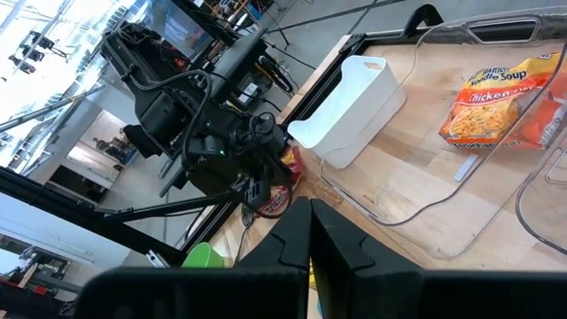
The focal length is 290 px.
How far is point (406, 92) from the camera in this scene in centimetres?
51.0

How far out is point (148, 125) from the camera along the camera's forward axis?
1.337 feet

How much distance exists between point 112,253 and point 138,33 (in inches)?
167.25

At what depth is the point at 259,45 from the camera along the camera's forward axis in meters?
1.16

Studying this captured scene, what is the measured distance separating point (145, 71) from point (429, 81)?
0.46 meters

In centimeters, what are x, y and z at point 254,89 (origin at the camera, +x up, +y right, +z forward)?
(97.0, -39.4, 389.5)

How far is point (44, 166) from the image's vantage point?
4030 mm

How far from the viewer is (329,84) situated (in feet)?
2.41

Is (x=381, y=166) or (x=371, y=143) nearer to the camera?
(x=381, y=166)

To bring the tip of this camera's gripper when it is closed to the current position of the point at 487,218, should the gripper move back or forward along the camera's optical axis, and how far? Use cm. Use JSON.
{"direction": "forward", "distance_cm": 19.1}

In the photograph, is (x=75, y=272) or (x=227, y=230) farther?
(x=75, y=272)

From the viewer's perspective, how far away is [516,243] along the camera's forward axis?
0.889 feet

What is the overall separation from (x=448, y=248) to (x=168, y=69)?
545 millimetres

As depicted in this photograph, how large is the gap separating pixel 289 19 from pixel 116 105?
312.9 cm

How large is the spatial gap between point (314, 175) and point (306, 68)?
2980 millimetres

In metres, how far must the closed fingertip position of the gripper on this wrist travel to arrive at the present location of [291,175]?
0.45

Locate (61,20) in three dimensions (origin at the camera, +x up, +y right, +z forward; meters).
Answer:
(1.866, -2.946, 3.775)

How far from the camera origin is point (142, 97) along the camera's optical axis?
427 millimetres

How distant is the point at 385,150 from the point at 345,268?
0.44 meters

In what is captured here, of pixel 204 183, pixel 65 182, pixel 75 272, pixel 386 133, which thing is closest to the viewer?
pixel 204 183

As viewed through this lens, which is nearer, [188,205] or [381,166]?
[381,166]

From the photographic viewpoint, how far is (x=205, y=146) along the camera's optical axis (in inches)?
15.17

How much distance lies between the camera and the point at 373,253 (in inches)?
2.50

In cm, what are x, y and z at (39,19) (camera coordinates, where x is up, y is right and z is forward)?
(182.9, -313.6, 366.2)

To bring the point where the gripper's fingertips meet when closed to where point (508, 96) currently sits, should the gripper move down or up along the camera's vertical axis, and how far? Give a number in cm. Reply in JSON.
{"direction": "up", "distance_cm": 8.8}

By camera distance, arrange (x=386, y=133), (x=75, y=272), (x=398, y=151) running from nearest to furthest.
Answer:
1. (x=398, y=151)
2. (x=386, y=133)
3. (x=75, y=272)

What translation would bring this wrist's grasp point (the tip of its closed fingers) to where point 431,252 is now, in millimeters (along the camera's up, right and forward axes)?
(-84, 156, 214)
